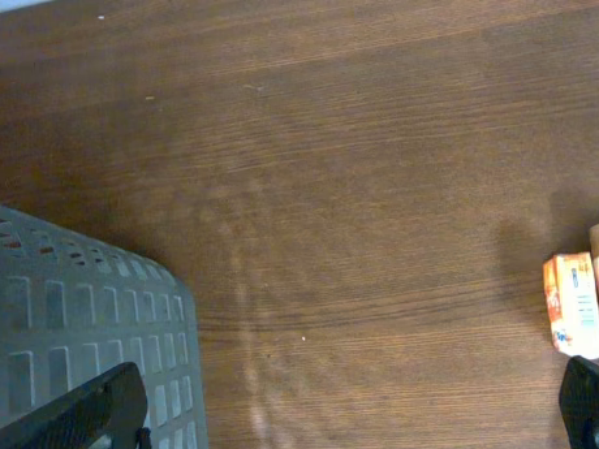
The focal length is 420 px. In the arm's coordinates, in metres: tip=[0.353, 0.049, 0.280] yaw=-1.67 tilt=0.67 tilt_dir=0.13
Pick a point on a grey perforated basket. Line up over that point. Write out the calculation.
Grey perforated basket: pixel (60, 306)
Spot straight below the gripper: (410, 335)
Error right in the image ≈ -0.175 m
Error up in the image ≈ 0.019 m
Image right, in the arm's axes = (cos(yaw), sin(yaw)) = (cos(-1.67), sin(-1.67)) = (-0.099, -0.995)
Image up, in the arm's axes = (-sin(yaw), cos(yaw)) = (0.995, -0.099)
Move = error right × image right + error up × image up = -0.175 × (-0.099, -0.995) + 0.019 × (0.995, -0.099) = (0.036, 0.172) m
New position = tip + move = (0.353, 0.049) + (0.036, 0.172) = (0.389, 0.221) m
Distance to move = √(0.036² + 0.172²) = 0.176 m
Lined up to begin with (within 0.02 m)? 0.176 ≥ 0.02, so no
